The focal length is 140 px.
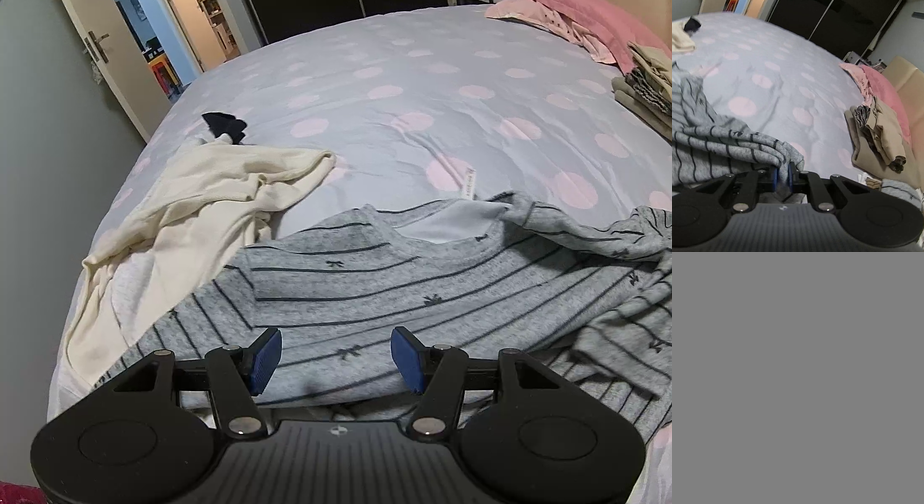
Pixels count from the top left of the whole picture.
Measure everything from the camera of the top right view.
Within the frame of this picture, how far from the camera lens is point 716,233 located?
0.110 ft

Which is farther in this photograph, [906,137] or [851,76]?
[851,76]

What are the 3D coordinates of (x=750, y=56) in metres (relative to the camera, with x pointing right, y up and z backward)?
(-0.192, 0.293, -0.532)

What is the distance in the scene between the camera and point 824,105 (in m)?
0.546

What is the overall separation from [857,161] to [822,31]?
7.565 ft

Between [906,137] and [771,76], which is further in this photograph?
[906,137]

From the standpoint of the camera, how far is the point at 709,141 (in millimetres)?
143

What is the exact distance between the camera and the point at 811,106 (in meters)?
0.497

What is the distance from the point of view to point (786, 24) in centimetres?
201.8

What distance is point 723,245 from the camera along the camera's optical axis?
0.029m

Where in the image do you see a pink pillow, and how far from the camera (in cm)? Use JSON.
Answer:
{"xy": [881, 85], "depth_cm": 91.0}

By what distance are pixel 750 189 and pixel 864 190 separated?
2.46 inches

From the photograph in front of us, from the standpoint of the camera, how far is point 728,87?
1.190 feet

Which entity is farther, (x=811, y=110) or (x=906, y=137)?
(x=906, y=137)

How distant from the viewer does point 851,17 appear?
1.718 metres

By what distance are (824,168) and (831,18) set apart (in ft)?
7.847

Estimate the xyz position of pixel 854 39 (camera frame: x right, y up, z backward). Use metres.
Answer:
(0.954, 1.418, -1.969)

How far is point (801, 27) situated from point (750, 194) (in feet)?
8.446
